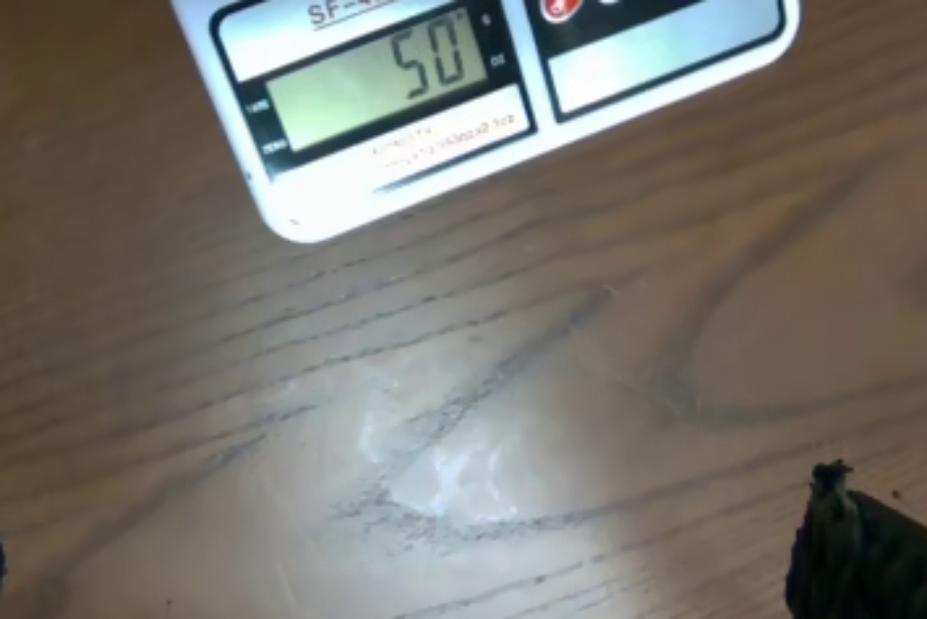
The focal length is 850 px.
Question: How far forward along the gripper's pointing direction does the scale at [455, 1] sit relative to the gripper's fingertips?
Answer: 13.8 cm

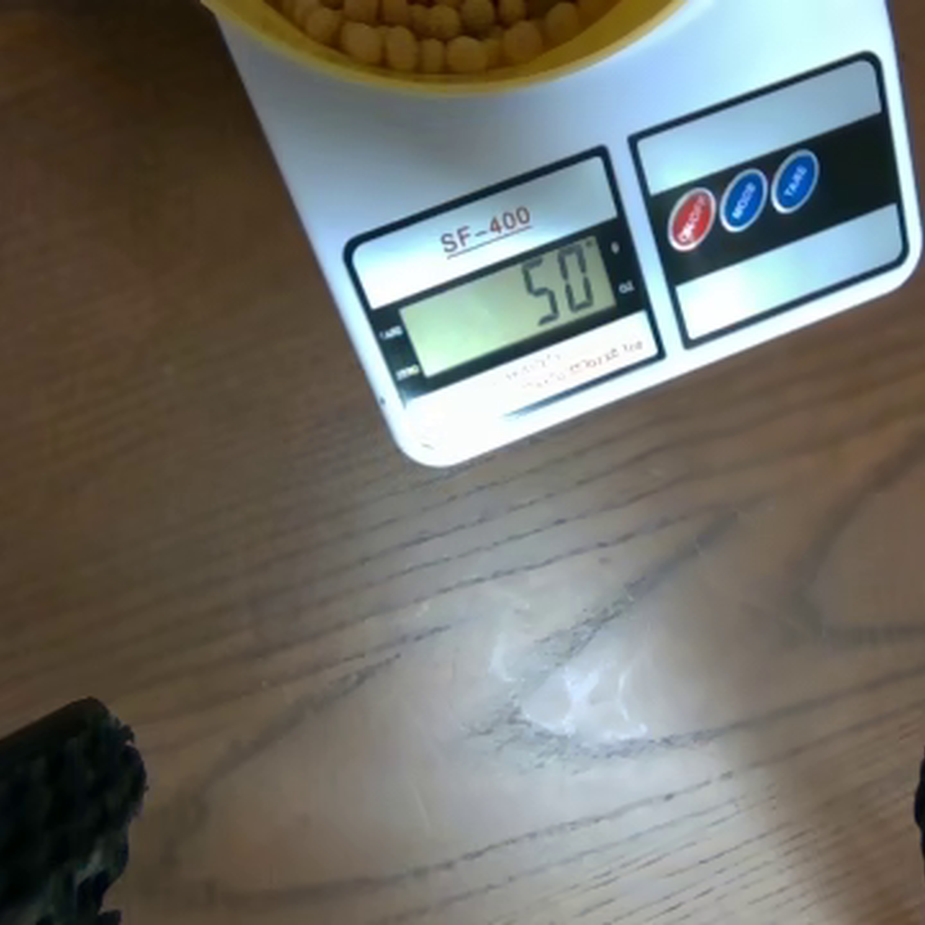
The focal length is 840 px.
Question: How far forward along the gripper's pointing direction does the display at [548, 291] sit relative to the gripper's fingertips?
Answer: 13.5 cm

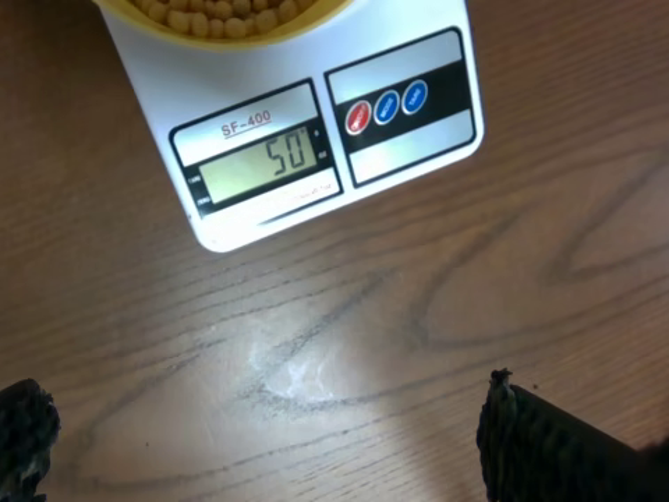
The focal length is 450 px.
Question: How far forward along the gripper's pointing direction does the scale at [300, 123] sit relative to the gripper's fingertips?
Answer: 13.8 cm

